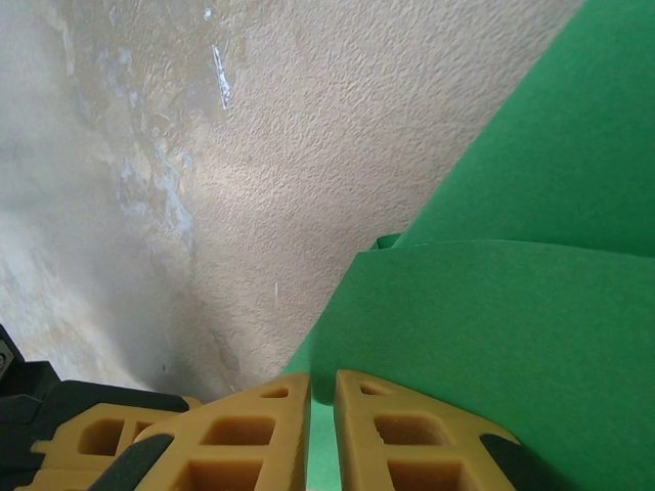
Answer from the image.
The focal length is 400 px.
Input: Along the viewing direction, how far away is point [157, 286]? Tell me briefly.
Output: From the lens, point [157, 286] is about 5.3 inches away.
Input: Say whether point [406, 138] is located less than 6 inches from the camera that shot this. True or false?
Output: True.
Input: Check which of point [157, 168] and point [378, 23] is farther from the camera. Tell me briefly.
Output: Of point [157, 168] and point [378, 23], the camera is farther from point [157, 168].
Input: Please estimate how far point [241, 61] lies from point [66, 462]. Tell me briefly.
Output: The estimated distance from point [66, 462] to point [241, 61] is 4.2 inches.
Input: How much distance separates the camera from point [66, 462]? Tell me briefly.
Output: Point [66, 462] lies at roughly 4.0 inches from the camera.
